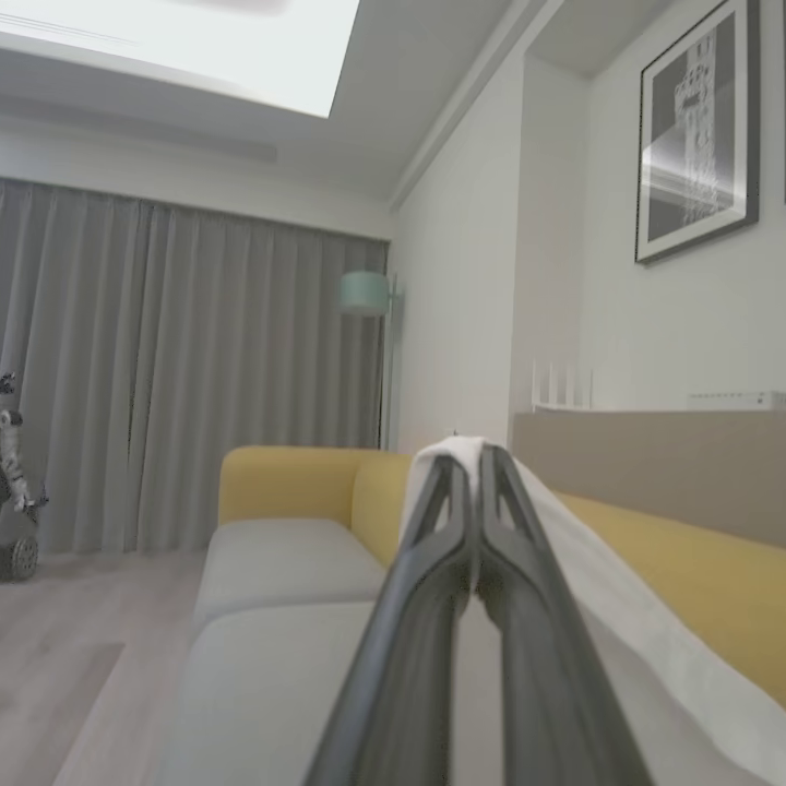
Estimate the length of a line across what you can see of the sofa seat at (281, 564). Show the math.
Physical size ≈ 55.9 cm
Opposite edges: (201, 581), (364, 548)
Size in the image = √((364 - 201)² + (581 - 548)²) = 166 px
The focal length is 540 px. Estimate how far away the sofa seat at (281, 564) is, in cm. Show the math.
Distance from the camera = focal length × physical size / size in the image = 540 × 55.9 / 166 = 181.8 cm
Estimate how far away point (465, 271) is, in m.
2.28
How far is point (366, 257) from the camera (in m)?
3.65
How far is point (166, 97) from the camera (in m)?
2.66
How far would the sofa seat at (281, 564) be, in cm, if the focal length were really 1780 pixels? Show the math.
Distance from the camera = focal length × physical size / size in the image = 1780 × 55.9 / 166 = 599.4 cm
